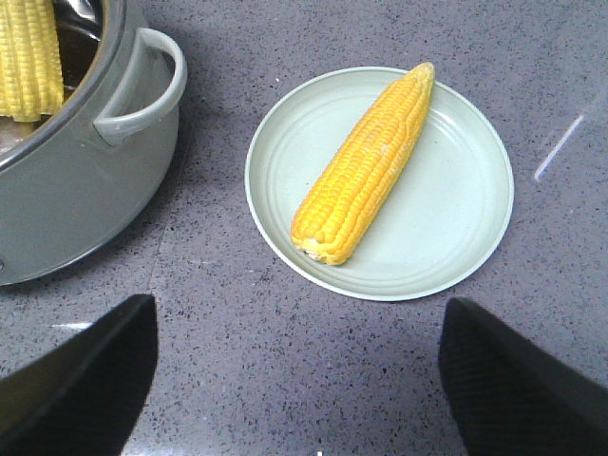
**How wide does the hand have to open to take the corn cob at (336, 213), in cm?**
4.5 cm

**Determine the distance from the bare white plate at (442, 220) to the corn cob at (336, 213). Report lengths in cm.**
9.2 cm

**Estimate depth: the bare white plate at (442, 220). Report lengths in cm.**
35.2 cm

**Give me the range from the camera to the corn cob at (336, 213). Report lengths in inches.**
12.2 in

